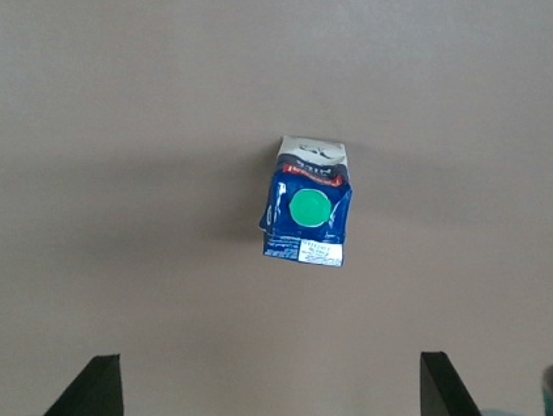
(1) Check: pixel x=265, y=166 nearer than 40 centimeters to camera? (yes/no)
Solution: no
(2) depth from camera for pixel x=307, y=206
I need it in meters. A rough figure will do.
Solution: approx. 0.43 meters
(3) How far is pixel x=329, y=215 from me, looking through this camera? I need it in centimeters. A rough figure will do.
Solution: approx. 43 centimeters
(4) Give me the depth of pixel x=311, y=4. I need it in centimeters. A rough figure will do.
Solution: approx. 58 centimeters
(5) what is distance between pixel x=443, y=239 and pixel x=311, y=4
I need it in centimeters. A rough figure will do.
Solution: approx. 33 centimeters
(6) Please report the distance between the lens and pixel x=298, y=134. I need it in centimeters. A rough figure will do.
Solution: approx. 62 centimeters
